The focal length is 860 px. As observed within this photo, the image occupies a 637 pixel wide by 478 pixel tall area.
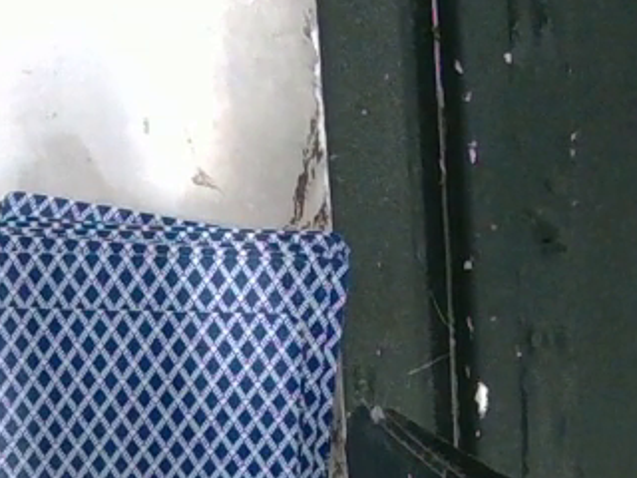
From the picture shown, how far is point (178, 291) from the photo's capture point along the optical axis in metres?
0.147

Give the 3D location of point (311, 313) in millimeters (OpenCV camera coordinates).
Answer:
(-2, 13, 151)

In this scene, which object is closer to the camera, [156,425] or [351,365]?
[156,425]

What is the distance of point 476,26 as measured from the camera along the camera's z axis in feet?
0.560

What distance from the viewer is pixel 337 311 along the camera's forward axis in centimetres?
15.3

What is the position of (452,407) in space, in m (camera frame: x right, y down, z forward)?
(0.026, 0.034, 0.180)

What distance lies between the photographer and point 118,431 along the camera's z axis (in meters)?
0.147

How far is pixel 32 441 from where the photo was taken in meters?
0.145

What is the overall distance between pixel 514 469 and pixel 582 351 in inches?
1.06

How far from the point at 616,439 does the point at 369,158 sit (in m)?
0.075

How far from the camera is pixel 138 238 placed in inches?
5.81

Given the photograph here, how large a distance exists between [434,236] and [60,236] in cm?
7.3

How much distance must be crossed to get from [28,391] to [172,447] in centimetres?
2.7

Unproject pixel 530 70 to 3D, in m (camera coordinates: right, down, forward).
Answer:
(0.037, -0.030, 0.173)

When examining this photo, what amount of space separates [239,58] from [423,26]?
0.112 feet

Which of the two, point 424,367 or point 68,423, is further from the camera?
point 424,367

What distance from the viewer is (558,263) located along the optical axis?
178 mm

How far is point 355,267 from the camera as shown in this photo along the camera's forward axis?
0.565ft

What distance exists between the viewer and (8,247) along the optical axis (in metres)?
0.143

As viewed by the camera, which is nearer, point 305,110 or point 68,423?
point 68,423

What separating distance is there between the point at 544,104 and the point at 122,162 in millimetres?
79
